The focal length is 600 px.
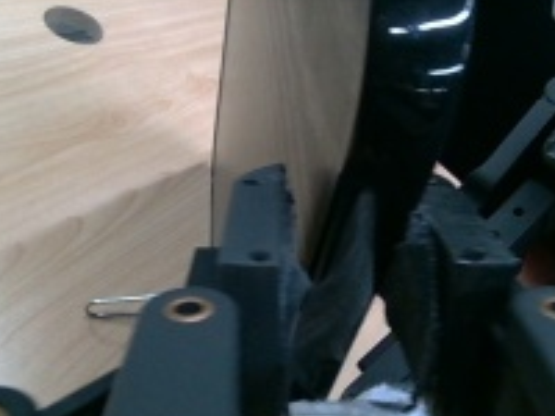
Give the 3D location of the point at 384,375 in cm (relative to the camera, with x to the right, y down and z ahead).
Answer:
(2.7, 4.3, 15.5)

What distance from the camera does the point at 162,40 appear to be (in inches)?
21.62

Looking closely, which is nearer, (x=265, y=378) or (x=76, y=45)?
(x=265, y=378)

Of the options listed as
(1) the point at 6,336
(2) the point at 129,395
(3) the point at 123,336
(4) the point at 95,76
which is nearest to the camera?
(2) the point at 129,395

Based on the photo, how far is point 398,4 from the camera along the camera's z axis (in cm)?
7.0

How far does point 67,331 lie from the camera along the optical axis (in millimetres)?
328

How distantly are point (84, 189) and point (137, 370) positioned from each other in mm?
351

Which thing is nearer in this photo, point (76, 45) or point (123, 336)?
point (123, 336)

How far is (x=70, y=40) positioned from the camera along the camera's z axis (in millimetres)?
490

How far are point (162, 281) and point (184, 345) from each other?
0.317m

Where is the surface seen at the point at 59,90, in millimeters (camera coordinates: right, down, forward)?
(-162, -88, 447)

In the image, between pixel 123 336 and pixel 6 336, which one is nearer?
pixel 6 336

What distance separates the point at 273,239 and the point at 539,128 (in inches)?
4.62

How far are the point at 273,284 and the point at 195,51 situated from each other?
1.685ft

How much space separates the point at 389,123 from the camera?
77mm

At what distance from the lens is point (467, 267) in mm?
80

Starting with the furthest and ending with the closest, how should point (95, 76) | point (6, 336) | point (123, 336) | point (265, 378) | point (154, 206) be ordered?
point (95, 76) → point (154, 206) → point (123, 336) → point (6, 336) → point (265, 378)

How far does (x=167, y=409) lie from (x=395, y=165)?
0.139 feet

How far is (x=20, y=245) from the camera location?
0.349 meters

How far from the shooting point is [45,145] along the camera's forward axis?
0.406m

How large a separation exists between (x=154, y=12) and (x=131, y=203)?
0.246 metres

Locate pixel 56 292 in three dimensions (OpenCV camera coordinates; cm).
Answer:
(-12.5, 4.8, 34.0)

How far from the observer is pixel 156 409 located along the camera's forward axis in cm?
5.9
